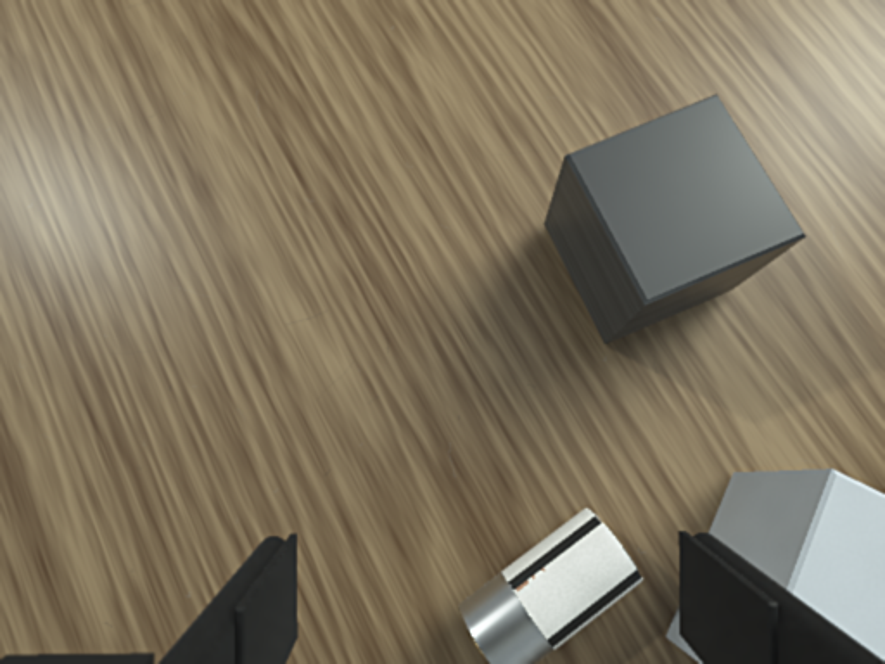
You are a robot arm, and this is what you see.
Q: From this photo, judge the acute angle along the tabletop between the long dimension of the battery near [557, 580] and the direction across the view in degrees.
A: 35°
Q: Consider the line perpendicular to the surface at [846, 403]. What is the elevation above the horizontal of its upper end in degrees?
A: 90°
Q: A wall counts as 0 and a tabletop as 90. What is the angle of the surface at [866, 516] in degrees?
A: 90°
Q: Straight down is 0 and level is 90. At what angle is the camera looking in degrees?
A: 14°
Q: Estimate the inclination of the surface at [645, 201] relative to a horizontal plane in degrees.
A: 0°
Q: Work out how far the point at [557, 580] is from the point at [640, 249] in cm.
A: 10 cm
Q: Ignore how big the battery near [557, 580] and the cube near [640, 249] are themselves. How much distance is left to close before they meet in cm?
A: 6 cm
